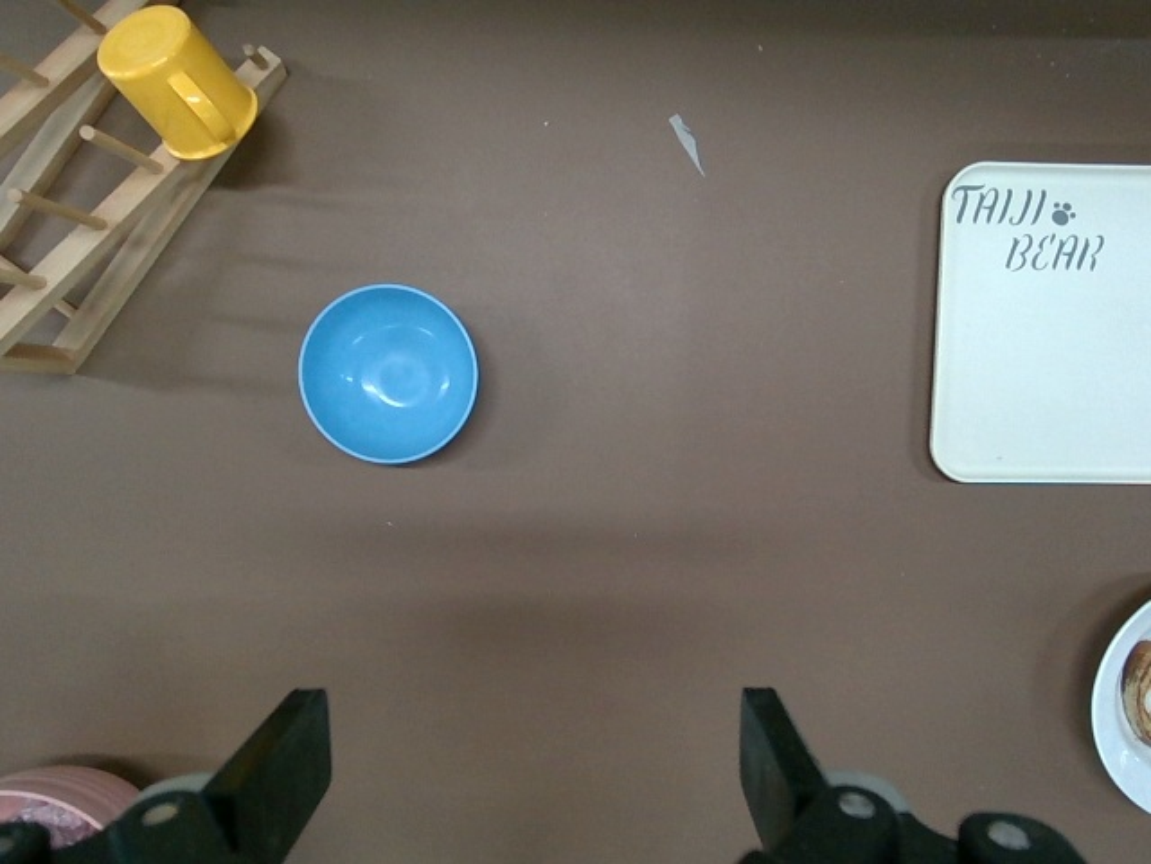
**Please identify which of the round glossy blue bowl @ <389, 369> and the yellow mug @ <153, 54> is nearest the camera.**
The yellow mug

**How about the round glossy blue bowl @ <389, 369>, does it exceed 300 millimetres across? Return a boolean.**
False

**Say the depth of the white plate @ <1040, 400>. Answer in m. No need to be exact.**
0.59 metres

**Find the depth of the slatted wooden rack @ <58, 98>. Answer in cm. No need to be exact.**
51 centimetres

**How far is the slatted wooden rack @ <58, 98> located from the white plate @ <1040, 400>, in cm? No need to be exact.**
81 centimetres

